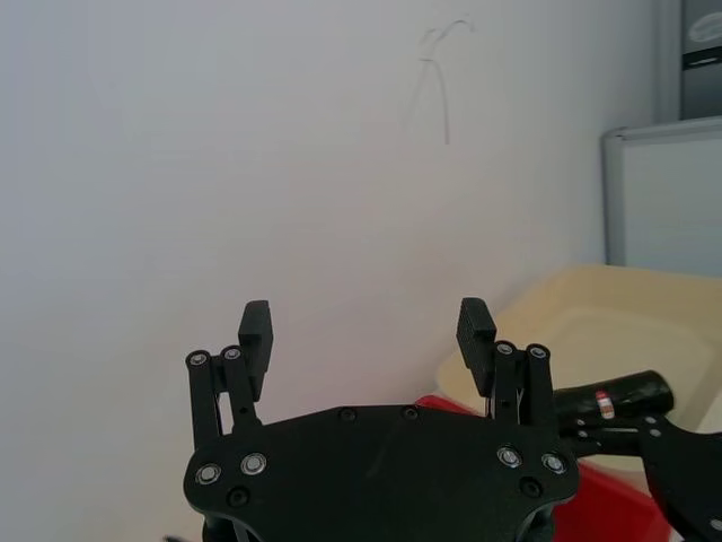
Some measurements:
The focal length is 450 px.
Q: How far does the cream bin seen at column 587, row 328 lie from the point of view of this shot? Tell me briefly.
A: About 63.3 centimeters.
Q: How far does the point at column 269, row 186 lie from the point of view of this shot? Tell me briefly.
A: About 40.5 centimeters.
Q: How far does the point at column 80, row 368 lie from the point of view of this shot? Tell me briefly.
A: About 32.8 centimeters.
